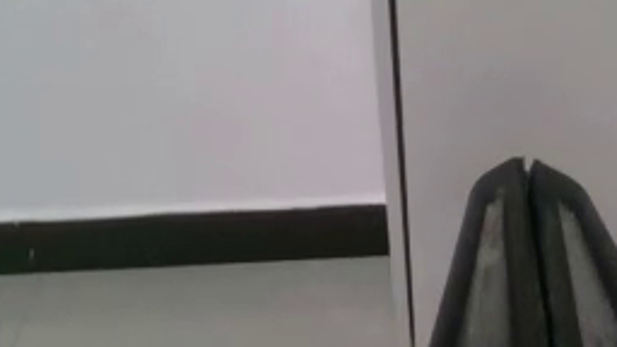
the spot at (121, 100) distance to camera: 68 centimetres
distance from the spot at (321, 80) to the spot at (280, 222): 15 centimetres
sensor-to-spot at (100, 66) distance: 66 centimetres
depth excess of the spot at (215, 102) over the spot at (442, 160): 27 centimetres
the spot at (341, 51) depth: 64 centimetres
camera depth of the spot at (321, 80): 65 centimetres
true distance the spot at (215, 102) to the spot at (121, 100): 8 centimetres
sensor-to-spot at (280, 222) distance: 73 centimetres
